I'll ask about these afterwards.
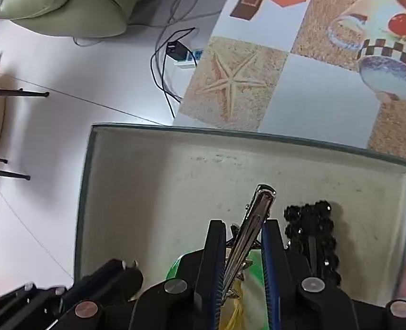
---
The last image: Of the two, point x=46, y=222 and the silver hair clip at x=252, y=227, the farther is point x=46, y=222.
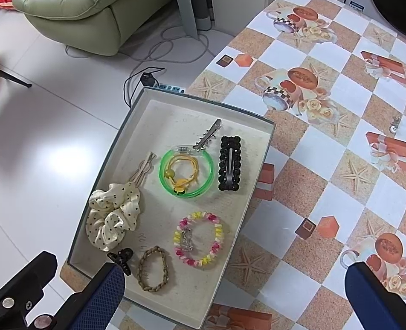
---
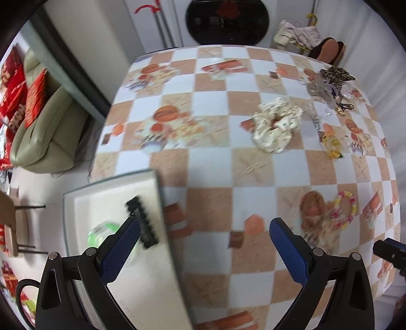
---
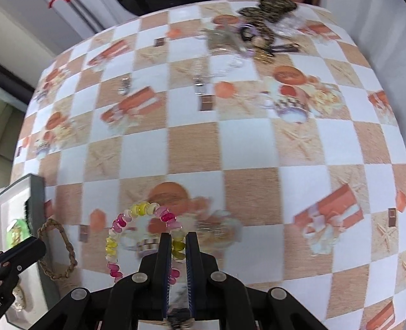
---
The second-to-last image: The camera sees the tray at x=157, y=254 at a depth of twenty centimetres.
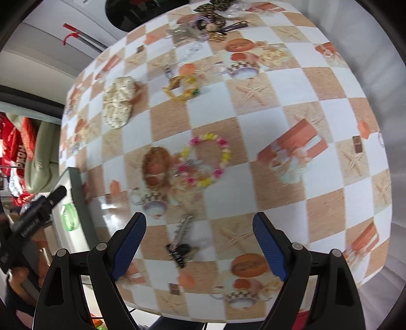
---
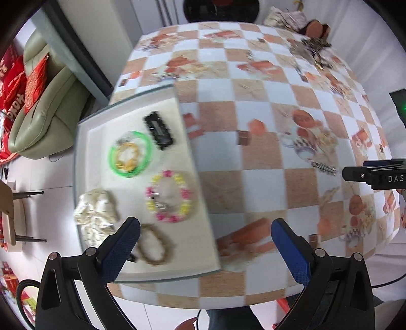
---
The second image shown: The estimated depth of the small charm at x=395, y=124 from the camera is thirty-four centimetres.
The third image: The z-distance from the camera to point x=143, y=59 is thirty-four centimetres.
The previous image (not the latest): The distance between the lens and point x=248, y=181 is nineteen centimetres.
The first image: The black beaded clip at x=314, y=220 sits fifteen centimetres from the camera.
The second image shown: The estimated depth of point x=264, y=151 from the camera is thirty-three centimetres.
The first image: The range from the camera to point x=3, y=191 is one hundred fifty-six centimetres.
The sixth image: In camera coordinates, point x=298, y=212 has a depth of twenty centimetres.
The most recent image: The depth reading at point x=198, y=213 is twenty-one centimetres.
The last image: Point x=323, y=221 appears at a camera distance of nineteen centimetres.
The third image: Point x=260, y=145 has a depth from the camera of twenty-three centimetres.
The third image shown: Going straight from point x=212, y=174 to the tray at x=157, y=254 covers fourteen centimetres.
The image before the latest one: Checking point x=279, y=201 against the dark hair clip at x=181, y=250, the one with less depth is point x=279, y=201.
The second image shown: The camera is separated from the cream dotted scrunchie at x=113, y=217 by thirty-three centimetres.
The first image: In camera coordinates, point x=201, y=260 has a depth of nine centimetres.
